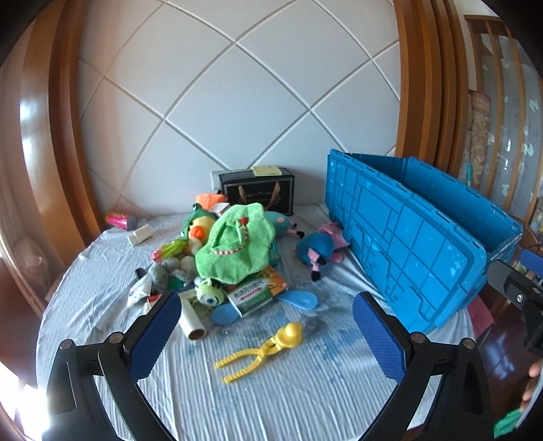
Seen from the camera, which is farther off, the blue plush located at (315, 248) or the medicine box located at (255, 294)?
the blue plush
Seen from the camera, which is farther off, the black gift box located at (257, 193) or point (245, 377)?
the black gift box located at (257, 193)
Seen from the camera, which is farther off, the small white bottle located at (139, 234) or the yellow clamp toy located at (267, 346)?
the small white bottle
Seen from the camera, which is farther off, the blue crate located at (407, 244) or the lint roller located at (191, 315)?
the lint roller
